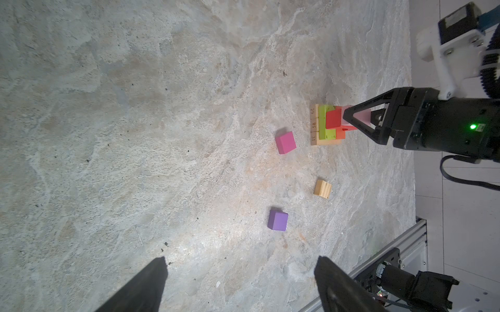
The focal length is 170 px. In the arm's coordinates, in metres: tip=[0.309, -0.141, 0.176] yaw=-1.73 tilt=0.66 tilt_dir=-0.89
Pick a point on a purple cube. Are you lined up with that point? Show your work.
Purple cube: at (278, 218)
Spot straight below the gripper: (183, 206)
Error right in the image ~ 0.156 m
Error up in the image ~ -0.032 m
Image right, in the arm's axes = (cos(yaw), sin(yaw)) = (cos(-1.73), sin(-1.73)) = (-0.159, -0.987)
Image up, in the arm's axes = (-sin(yaw), cos(yaw)) = (0.987, -0.159)
Move = error right * image right + error up * image up = 0.156 * (-0.159, -0.987) + (-0.032) * (0.987, -0.159) = (-0.056, -0.149) m
Goal = tip + move = (0.309, -0.141) + (-0.056, -0.149) = (0.253, -0.290) m
Length of the move = sqrt((-0.056)**2 + (-0.149)**2) = 0.159 m
Lined up (within 0.02 m)? 0.159 >= 0.02, so no
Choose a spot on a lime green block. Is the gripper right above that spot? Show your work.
Lime green block: at (327, 133)
Spot straight below the gripper: (183, 206)
Error right in the image ~ 0.257 m
Error up in the image ~ 0.110 m
Image right, in the arm's axes = (cos(yaw), sin(yaw)) = (cos(-1.73), sin(-1.73)) = (-0.159, -0.987)
Image up, in the arm's axes = (-sin(yaw), cos(yaw)) = (0.987, -0.159)
Move = error right * image right + error up * image up = 0.257 * (-0.159, -0.987) + 0.110 * (0.987, -0.159) = (0.068, -0.271) m
Goal = tip + move = (0.309, -0.141) + (0.068, -0.271) = (0.377, -0.412) m
Length of the move = sqrt(0.068**2 + (-0.271)**2) = 0.279 m
Lined up (within 0.02 m)? 0.279 >= 0.02, so no
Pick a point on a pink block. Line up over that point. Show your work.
Pink block: at (285, 141)
Spot straight below the gripper: (183, 206)
Error right in the image ~ 0.167 m
Error up in the image ~ 0.093 m
Image right, in the arm's axes = (cos(yaw), sin(yaw)) = (cos(-1.73), sin(-1.73)) = (-0.159, -0.987)
Image up, in the arm's axes = (-sin(yaw), cos(yaw)) = (0.987, -0.159)
Move = error right * image right + error up * image up = 0.167 * (-0.159, -0.987) + 0.093 * (0.987, -0.159) = (0.065, -0.180) m
Goal = tip + move = (0.309, -0.141) + (0.065, -0.180) = (0.374, -0.321) m
Length of the move = sqrt(0.065**2 + (-0.180)**2) = 0.191 m
Lined up before the move (within 0.02 m)? 0.191 >= 0.02, so no
